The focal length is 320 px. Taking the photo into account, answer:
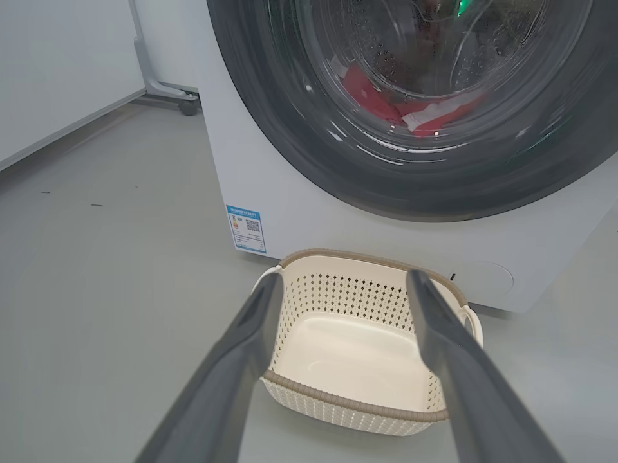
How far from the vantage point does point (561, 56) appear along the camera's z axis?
0.263m

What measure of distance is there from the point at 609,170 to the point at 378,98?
0.265m

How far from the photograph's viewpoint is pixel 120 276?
56.2 cm

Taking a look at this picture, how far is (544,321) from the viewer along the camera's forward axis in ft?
1.652

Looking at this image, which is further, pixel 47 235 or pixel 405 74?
pixel 47 235

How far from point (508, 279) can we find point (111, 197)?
2.563 ft

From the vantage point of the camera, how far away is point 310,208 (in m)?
0.471

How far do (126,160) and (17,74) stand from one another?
0.837 feet

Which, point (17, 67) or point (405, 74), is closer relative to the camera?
point (405, 74)

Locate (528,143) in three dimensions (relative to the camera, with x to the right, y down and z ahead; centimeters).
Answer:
(22.3, -9.0, 29.3)

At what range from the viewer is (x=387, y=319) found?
18.60 inches

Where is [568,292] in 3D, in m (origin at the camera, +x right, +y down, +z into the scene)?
(0.495, 0.118, 0.550)

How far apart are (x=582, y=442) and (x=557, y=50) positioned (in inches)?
19.19

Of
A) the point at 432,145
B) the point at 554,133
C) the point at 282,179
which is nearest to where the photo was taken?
the point at 554,133

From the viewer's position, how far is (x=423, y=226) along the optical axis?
0.425 meters

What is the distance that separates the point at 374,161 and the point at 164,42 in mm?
775

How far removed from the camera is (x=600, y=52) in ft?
0.779

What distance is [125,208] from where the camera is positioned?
0.684 meters

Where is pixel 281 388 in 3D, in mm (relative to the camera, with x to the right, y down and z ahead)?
(-28, 165, 336)

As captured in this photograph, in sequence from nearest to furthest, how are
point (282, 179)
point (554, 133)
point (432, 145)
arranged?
point (554, 133) → point (432, 145) → point (282, 179)

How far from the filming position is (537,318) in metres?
0.508

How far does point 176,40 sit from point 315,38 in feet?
2.217
